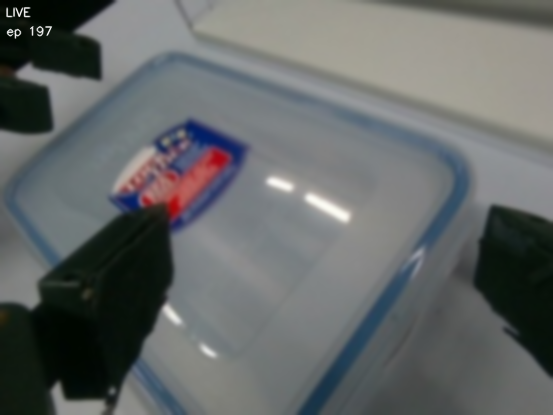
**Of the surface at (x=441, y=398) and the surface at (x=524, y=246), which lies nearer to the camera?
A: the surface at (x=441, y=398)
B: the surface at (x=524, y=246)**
B

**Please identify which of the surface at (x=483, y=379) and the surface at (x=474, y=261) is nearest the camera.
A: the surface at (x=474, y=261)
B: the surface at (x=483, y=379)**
B

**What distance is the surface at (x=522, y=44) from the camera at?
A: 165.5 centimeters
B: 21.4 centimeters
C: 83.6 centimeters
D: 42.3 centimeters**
B

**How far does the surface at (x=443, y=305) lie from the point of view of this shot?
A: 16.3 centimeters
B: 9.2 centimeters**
A

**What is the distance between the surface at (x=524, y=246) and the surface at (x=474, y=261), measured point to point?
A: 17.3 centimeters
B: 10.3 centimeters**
B

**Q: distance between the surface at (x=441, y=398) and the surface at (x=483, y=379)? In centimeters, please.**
1.8 centimeters.

